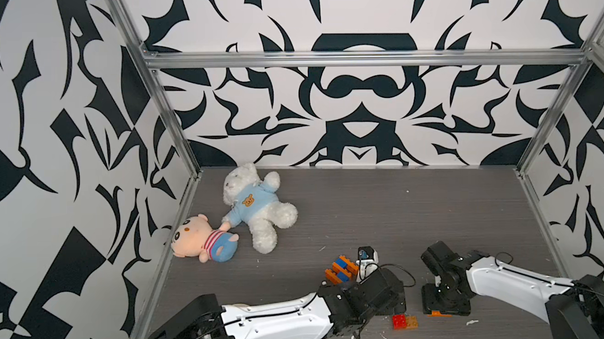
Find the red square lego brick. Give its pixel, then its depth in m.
(399, 321), 0.857 m
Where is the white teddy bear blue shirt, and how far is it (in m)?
(253, 200), 1.024 m
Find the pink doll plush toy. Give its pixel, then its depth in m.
(195, 237), 0.947 m
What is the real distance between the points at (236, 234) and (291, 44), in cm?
54.5
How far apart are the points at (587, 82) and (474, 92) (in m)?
0.296
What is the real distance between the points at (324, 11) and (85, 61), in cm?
55.3
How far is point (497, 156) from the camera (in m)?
1.251
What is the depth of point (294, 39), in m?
0.929
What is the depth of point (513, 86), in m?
1.040
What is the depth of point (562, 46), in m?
0.941
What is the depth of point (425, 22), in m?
0.885
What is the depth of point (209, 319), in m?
0.447
